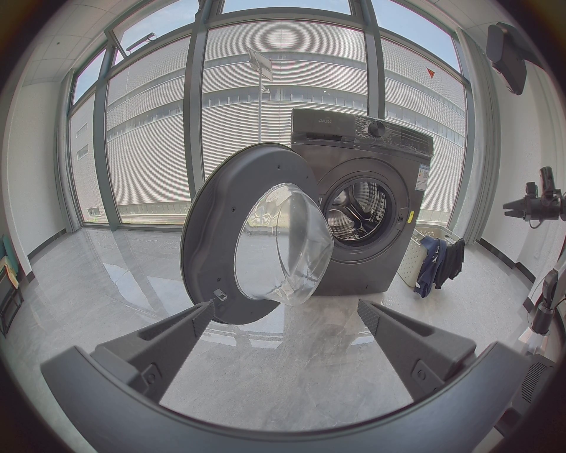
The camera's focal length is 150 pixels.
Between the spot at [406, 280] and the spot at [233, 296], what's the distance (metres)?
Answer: Around 1.064 metres.
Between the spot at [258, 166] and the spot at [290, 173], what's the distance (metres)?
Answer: Around 0.100 metres.
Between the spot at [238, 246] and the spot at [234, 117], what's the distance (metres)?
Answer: Around 1.253 metres.
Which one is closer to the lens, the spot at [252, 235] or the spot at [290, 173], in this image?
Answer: The spot at [252, 235].
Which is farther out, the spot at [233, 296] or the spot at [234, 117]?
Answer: The spot at [234, 117].
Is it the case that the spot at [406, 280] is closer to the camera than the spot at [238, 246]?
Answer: No.
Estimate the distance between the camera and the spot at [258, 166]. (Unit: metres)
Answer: Around 0.248 metres.
